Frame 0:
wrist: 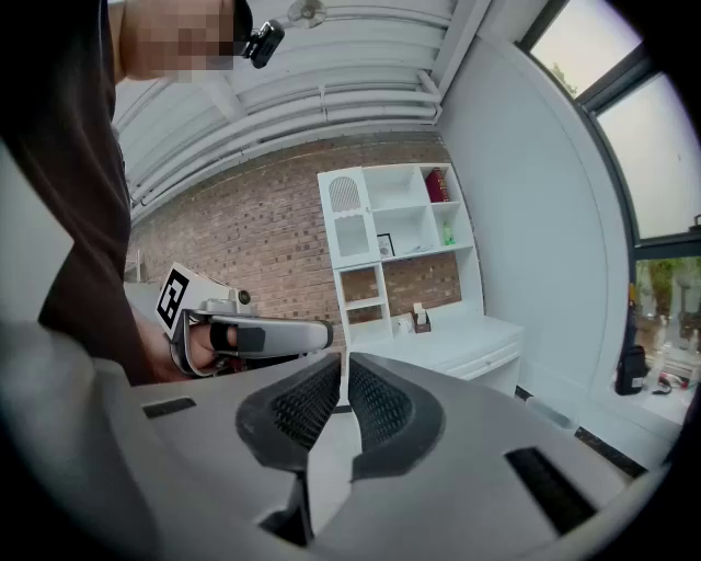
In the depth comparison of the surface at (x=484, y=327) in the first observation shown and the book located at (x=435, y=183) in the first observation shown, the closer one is the surface at (x=484, y=327) in the first observation shown.
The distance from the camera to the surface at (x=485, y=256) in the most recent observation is 1215 millimeters.
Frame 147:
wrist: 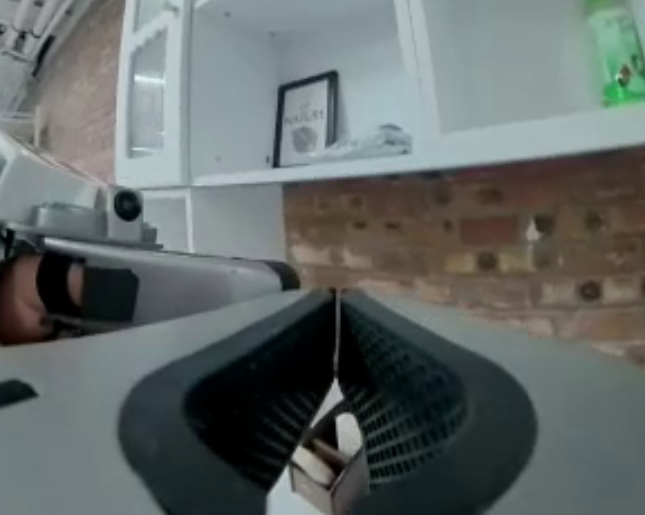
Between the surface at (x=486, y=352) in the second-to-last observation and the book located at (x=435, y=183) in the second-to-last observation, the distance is 1139 millimeters.
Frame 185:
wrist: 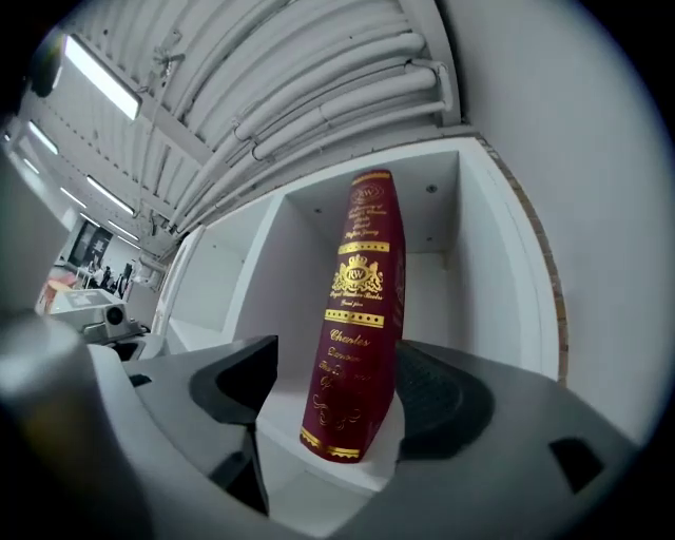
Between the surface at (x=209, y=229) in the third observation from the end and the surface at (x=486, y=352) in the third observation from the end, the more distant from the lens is the surface at (x=209, y=229) in the third observation from the end.
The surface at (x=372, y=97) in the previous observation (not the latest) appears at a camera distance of 561 millimeters.
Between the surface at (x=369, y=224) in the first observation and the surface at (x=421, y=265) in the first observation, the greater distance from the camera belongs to the surface at (x=421, y=265) in the first observation.
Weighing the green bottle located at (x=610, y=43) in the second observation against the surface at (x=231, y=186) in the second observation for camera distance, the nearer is the green bottle located at (x=610, y=43) in the second observation.
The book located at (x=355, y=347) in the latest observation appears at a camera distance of 99 millimeters.
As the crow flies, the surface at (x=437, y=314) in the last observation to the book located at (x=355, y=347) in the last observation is 260 millimeters.
